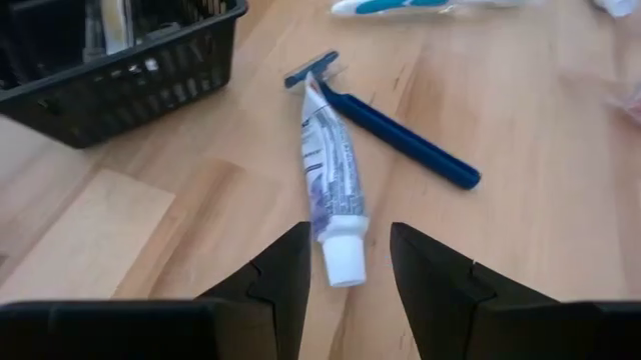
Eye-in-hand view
To get the small black bin at 92,101 centred in the shot as soon as possible, should the camera turn left or right? Answer: left
If the photo were rotated 180 degrees, which side would the small black bin at 92,101 end up on, left or right? Answer: right
